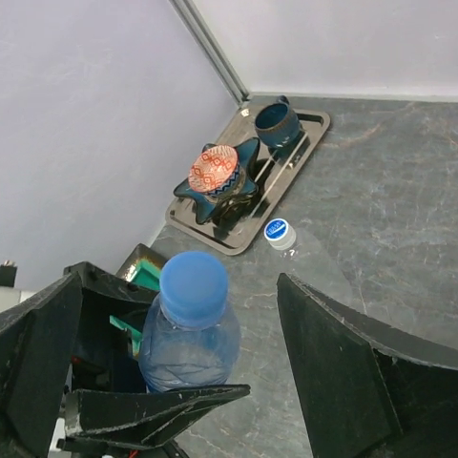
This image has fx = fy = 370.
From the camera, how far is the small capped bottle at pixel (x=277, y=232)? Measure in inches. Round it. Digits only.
16
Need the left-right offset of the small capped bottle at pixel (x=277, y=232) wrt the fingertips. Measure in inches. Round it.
right 4
